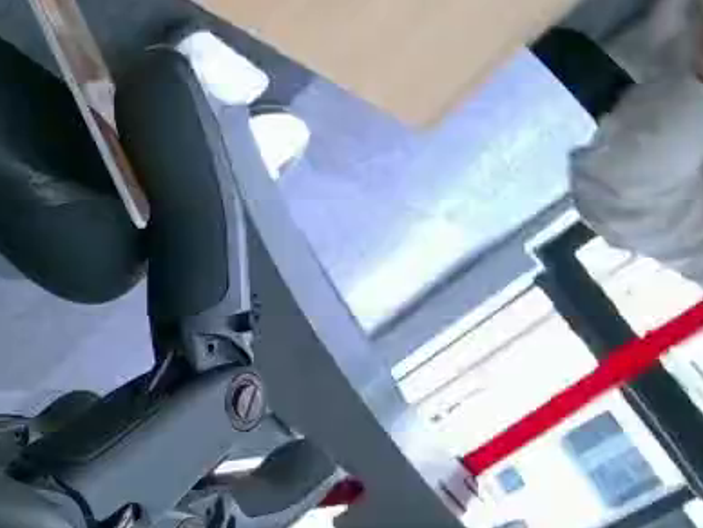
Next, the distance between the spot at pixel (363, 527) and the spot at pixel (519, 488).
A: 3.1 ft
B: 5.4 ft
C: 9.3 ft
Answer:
C
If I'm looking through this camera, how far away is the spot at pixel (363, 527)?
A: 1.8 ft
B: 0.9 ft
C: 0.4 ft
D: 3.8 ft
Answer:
D
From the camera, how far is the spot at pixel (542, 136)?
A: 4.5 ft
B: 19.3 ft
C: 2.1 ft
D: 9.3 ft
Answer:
D
